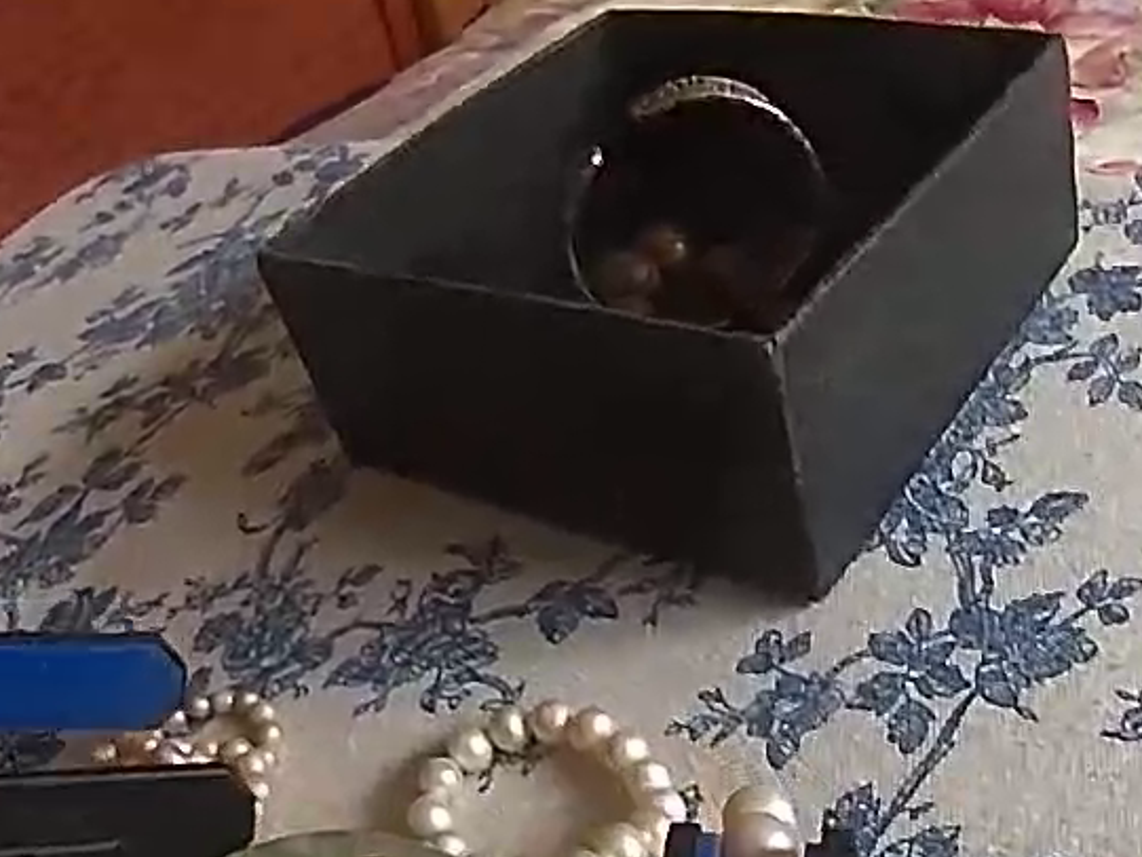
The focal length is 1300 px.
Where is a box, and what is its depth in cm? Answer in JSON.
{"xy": [454, 351], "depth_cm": 23.1}
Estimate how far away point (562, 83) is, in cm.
30.7
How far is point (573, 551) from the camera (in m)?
0.249
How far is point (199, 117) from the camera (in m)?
1.101
